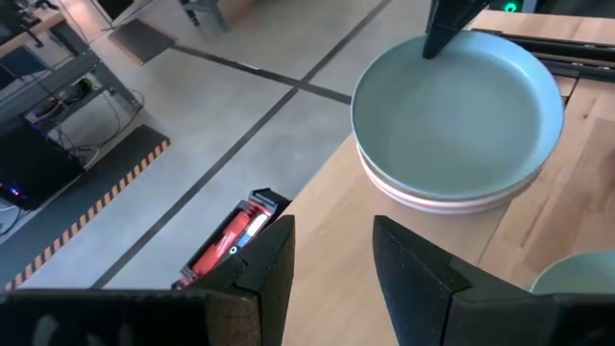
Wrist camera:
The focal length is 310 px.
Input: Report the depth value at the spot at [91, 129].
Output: It's roughly 265.2 cm from the lens.
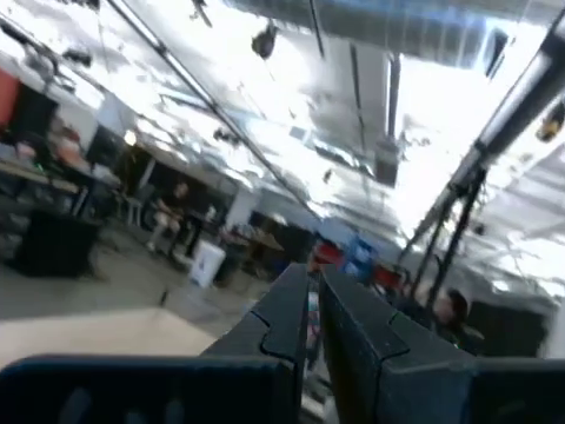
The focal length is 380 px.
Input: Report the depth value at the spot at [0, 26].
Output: It's roughly 410.6 cm from the lens.
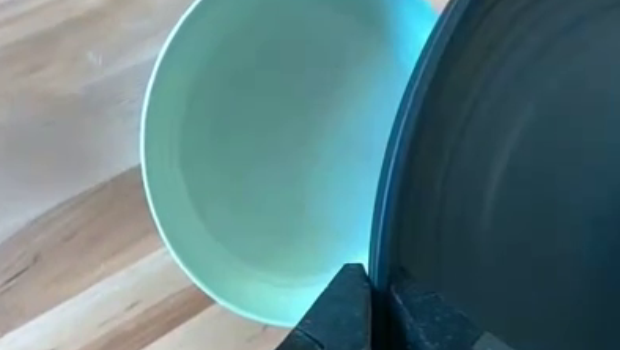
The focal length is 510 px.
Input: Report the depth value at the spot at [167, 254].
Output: It's roughly 27.3 cm from the lens.
